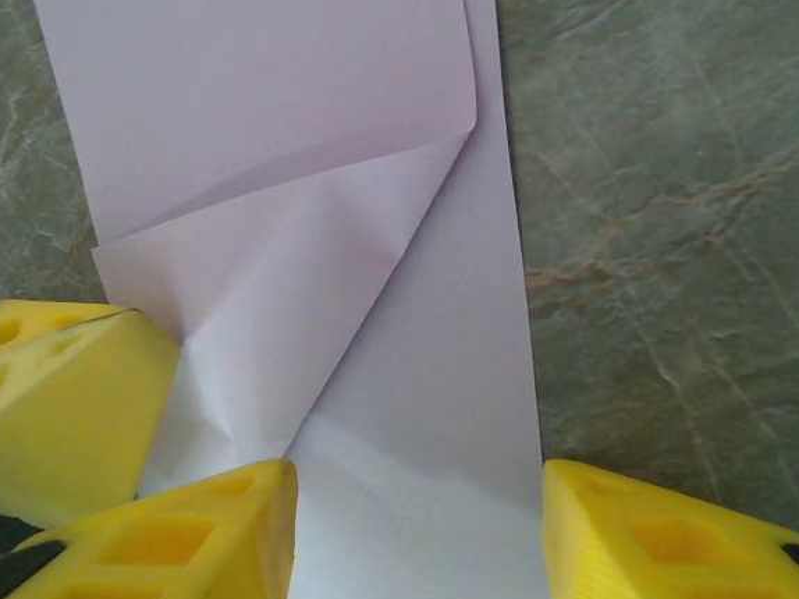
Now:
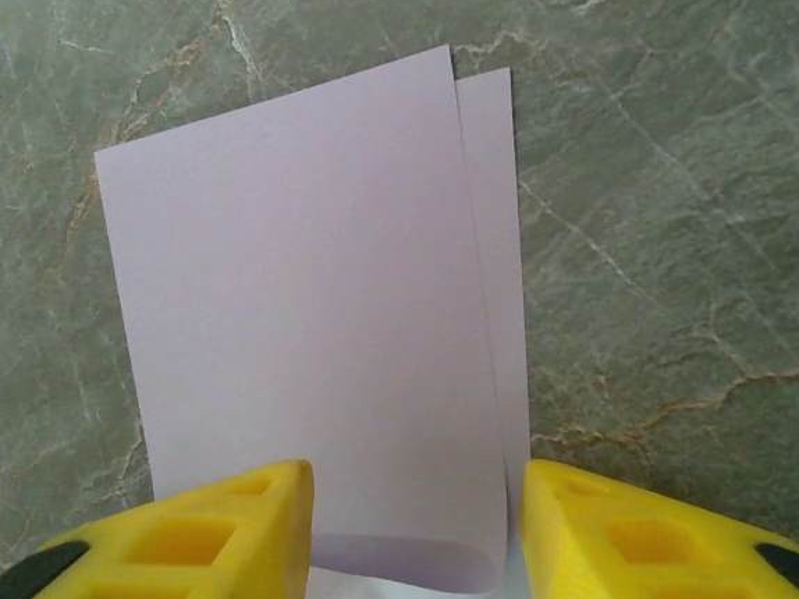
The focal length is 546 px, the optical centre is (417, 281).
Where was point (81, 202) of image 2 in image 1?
out of view
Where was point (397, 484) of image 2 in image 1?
[275, 72]
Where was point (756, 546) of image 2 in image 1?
on the gripper
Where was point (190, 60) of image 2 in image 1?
out of view
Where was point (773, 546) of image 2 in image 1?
on the gripper
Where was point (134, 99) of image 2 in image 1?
out of view
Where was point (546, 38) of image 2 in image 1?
out of view
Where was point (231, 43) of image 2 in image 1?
out of view
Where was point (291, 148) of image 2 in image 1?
out of view
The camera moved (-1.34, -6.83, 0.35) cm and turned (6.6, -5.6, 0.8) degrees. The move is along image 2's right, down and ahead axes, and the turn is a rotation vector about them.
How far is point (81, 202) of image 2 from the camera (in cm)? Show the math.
Match in image 1: out of view, so can't triangulate
Depth: about 16.1 cm
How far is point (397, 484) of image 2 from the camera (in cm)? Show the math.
Match in image 1: (275, 72)
Lens distortion: small
Corrected for the turn = (275, 72) rotated by (-6.6, 5.6, -0.8) degrees = (332, 146)
Parallax in y = 146 - 484 = -338 px
Pixels from centre = 146 - 281 = -135 px
Depth = (focal length * move down - pixels from centre * move ahead) / parallax = (546 * (-6.83) - (-135) * 0.35) / (-338) = (-3729.18 - (-47.25)) / (-338) = -3681.93 / (-338) = 10.9 cm
